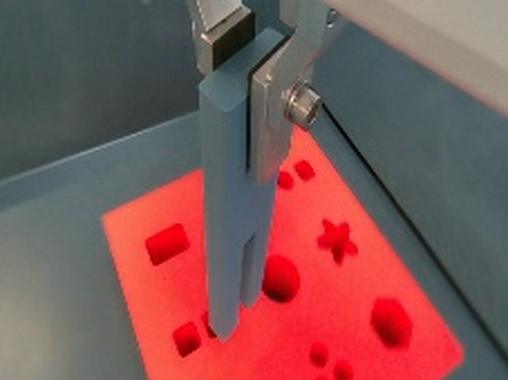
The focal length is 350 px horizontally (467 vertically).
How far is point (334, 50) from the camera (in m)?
0.470
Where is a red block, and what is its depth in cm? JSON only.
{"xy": [334, 349], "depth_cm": 27.3}
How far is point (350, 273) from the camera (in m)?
0.306
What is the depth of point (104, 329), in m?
0.322
